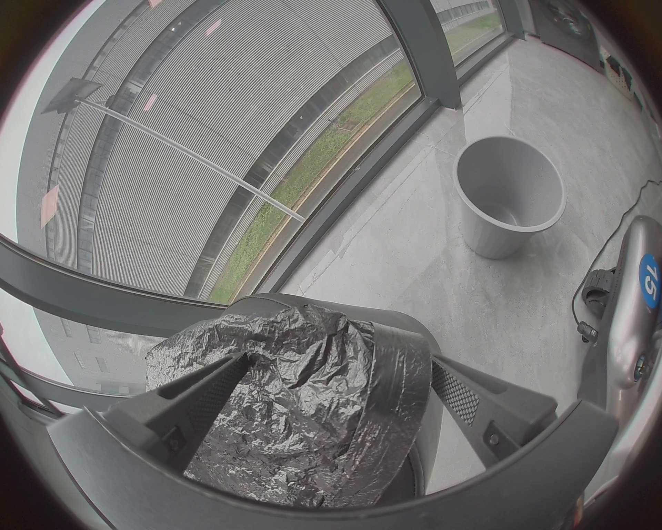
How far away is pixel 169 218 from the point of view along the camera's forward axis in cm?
44.0

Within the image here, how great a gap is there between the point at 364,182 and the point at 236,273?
0.658 m

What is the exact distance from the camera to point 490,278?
14.88 inches

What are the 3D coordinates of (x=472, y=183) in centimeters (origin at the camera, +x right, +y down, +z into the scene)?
(32.5, -18.9, 32.4)

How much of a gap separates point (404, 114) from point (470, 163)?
0.546m

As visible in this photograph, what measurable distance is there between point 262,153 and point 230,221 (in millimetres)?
255

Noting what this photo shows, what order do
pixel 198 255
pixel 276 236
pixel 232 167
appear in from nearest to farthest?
pixel 232 167
pixel 198 255
pixel 276 236

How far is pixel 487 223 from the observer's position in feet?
0.786

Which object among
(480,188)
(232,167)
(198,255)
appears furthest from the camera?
(198,255)

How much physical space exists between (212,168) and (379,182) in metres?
0.585

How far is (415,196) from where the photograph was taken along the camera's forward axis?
555 mm

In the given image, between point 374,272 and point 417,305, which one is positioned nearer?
point 417,305

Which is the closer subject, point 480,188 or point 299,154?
point 480,188

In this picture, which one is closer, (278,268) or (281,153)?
(281,153)

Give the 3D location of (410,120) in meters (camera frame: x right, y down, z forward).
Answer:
(0.333, -0.606, 0.582)

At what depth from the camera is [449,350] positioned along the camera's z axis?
393 mm

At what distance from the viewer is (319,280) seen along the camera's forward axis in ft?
2.277

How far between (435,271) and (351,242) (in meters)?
0.308

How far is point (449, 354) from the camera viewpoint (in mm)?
391

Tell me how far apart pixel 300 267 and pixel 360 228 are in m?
0.307

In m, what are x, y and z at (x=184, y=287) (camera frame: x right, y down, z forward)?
(-0.610, 0.089, 0.613)

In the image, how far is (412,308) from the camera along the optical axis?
0.480 meters

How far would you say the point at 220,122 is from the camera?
14.29 inches
